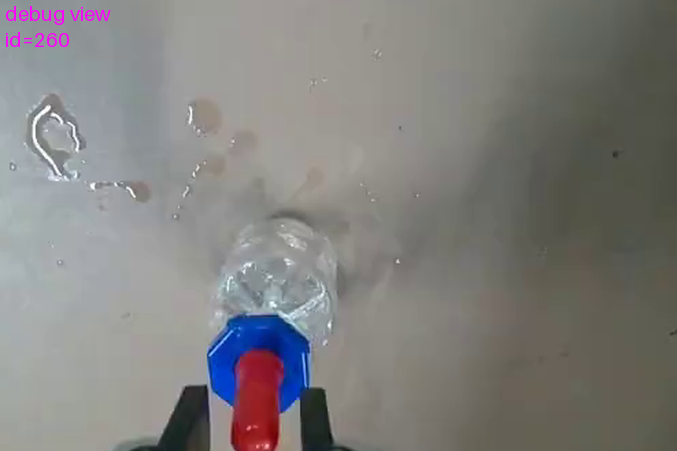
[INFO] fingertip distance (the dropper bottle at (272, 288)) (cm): 7.3
